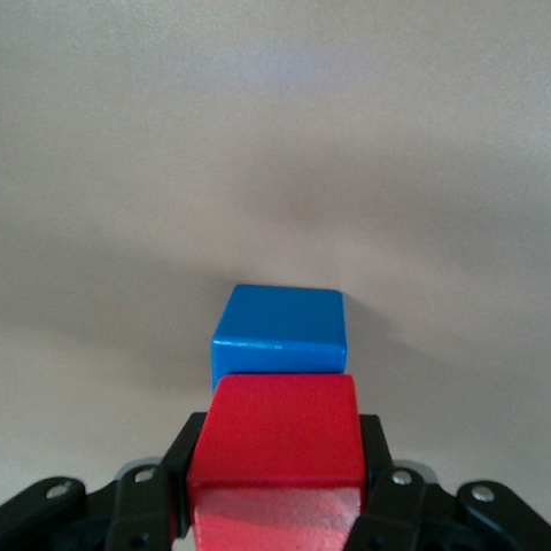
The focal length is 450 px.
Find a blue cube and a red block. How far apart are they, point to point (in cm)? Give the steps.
Blue cube: pixel (281, 328), depth: about 17.1 cm
Red block: pixel (276, 442), depth: about 12.9 cm
Offset across the image: about 2.9 cm
Depth offset = 17.1 - 12.9 = 4.2 cm
Total distance = sqrt(offset across the image^2 + depth offset^2) = sqrt(2.9^2 + 4.2^2) = 5.1 cm
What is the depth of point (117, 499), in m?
0.107
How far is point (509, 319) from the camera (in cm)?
20.8
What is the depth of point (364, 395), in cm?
22.7
